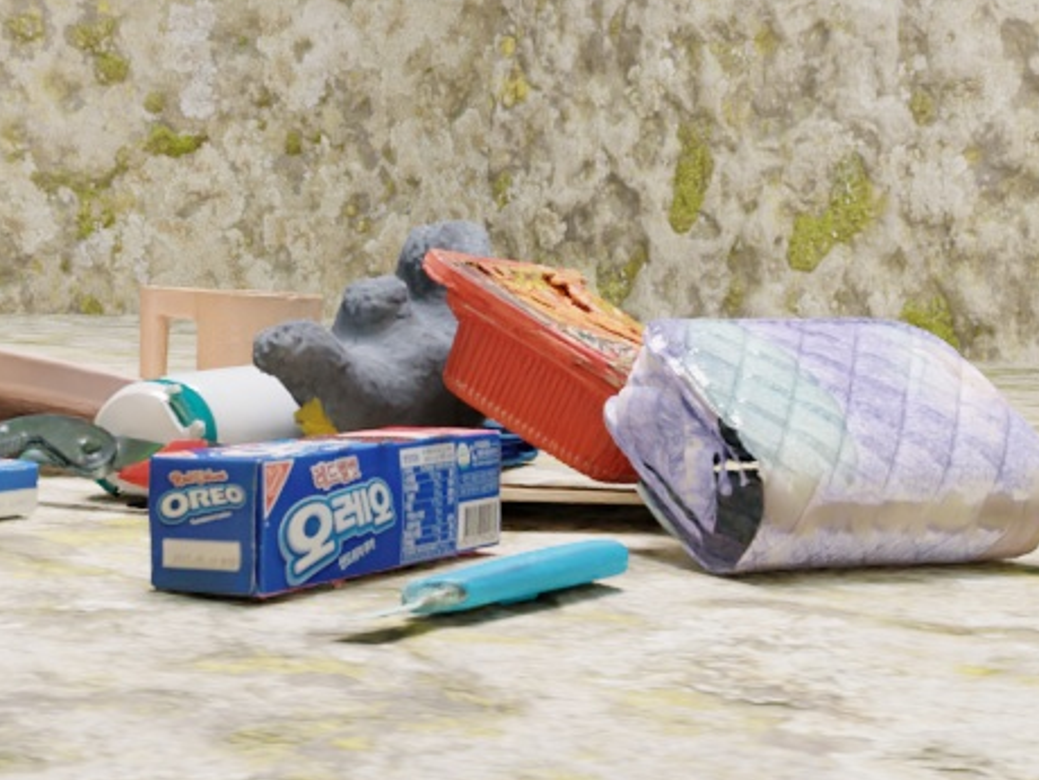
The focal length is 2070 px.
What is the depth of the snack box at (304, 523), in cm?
88.0
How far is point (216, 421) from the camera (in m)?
1.123
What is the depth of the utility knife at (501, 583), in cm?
80.3
